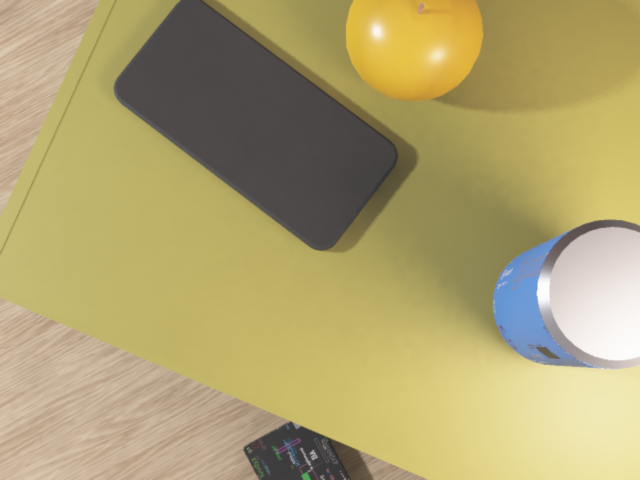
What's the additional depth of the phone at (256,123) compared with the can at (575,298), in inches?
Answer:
Depth-wise, the phone at (256,123) exceeds the can at (575,298) by 4.9 inches.
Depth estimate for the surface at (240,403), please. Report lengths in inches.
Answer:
The camera sees the surface at (240,403) at a depth of 37.9 inches.
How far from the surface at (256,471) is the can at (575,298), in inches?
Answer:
Between the can at (575,298) and the surface at (256,471), the distance is 21.5 inches.
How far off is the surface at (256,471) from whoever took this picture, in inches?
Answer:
The surface at (256,471) lies at roughly 36.5 inches from the camera.
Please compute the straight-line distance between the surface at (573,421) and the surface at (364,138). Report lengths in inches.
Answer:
A string stretched from the surface at (573,421) to the surface at (364,138) would measure 7.6 inches.
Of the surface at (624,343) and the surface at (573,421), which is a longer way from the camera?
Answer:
Between the surface at (573,421) and the surface at (624,343), the one that lies farther from the camera is the surface at (573,421).
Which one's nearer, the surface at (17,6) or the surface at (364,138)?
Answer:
When the surface at (17,6) and the surface at (364,138) are compared by distance to the camera, the closer is the surface at (364,138).
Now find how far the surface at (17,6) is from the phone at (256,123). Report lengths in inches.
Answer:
Taking depth into account, the phone at (256,123) and the surface at (17,6) are 21.2 inches apart.
